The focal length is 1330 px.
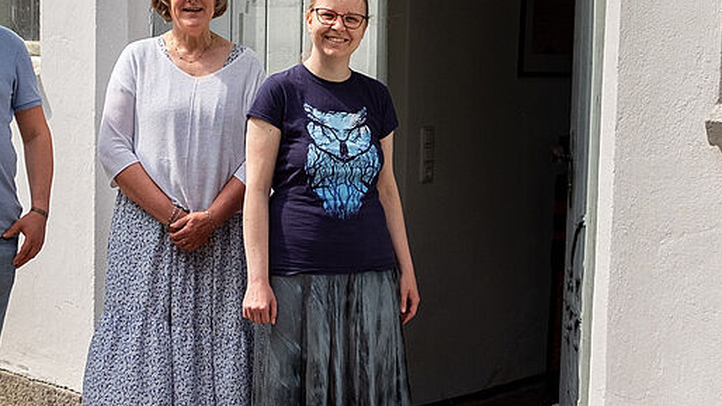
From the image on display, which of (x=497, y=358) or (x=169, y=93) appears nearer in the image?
(x=169, y=93)

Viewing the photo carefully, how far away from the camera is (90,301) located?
5461 mm

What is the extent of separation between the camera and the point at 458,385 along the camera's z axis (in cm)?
628

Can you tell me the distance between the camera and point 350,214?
422cm

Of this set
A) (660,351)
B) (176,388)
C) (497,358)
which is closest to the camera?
(660,351)

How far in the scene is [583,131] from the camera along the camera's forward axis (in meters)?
4.52

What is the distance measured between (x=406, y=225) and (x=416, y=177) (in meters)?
0.22

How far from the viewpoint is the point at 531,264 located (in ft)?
21.5

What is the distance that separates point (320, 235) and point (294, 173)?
0.70 feet

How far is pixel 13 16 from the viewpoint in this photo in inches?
237

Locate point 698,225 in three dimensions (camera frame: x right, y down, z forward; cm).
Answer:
(92, 6, 358)

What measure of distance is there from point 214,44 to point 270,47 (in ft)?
2.50

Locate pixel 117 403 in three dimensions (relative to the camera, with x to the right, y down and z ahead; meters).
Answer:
(-0.82, 0.68, 4.53)

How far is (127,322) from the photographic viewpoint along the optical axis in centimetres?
453

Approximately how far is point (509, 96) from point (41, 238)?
2.49 meters

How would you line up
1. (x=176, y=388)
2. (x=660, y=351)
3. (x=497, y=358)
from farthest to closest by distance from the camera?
1. (x=497, y=358)
2. (x=176, y=388)
3. (x=660, y=351)

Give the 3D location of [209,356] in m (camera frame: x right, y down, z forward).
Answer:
(-0.51, 0.52, 4.53)

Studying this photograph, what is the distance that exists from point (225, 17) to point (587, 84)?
5.18 ft

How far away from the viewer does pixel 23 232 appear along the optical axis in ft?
15.3

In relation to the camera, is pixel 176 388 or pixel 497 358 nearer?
pixel 176 388

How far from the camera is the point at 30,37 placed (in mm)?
5952

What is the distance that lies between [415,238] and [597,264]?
208 cm
